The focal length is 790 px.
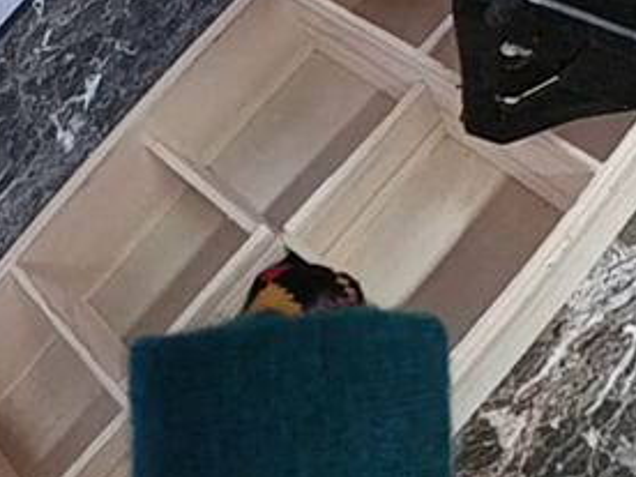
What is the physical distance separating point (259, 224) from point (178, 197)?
0.178ft

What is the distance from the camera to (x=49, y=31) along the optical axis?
0.406 meters

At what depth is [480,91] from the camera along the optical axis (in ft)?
0.729

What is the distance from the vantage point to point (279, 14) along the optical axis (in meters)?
0.310

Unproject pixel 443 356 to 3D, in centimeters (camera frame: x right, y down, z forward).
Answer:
(1.2, 1.2, 7.7)

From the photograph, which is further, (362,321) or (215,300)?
(215,300)

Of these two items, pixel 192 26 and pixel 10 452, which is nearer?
pixel 10 452

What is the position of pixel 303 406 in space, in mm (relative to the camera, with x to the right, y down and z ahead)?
(-1, 15, 71)

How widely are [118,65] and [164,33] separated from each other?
2.8 centimetres

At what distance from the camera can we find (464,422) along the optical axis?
0.263m

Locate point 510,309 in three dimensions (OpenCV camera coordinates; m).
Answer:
(0.057, 0.021, 0.229)

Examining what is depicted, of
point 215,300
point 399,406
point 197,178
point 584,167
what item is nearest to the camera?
point 399,406

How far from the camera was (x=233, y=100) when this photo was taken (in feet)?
1.041

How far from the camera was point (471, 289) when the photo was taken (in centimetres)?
27.8

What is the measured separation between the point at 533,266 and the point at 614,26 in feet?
0.343

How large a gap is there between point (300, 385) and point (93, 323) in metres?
0.252

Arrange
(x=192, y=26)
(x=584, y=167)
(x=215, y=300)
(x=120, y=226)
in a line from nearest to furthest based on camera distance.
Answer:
(x=584, y=167) → (x=215, y=300) → (x=120, y=226) → (x=192, y=26)

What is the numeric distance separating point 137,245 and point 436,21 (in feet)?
0.513

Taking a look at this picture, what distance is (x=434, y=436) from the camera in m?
0.074

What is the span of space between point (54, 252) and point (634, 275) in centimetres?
22.0

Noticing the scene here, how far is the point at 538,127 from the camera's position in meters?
0.225

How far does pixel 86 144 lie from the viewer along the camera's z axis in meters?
0.366

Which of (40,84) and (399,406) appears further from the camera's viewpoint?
(40,84)
